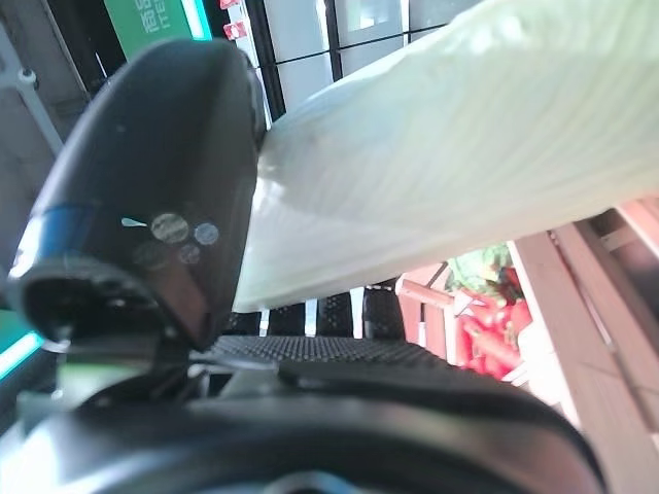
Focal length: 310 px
depth from camera for the point at (83, 363)
Tell me briefly.
The depth is 0.050 m.
